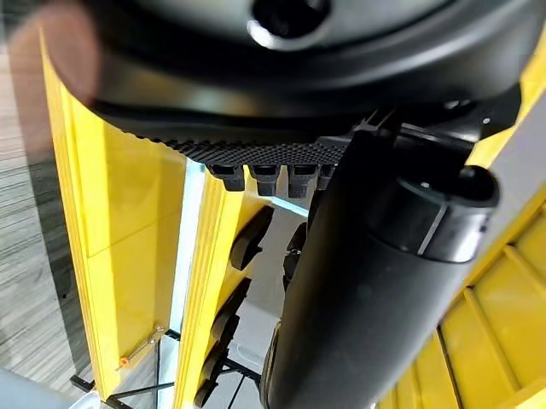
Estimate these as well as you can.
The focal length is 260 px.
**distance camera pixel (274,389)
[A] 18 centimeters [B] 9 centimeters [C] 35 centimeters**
B

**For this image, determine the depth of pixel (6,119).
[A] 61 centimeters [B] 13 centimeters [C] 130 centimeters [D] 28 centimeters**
A

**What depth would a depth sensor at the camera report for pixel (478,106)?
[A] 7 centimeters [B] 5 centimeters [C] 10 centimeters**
B

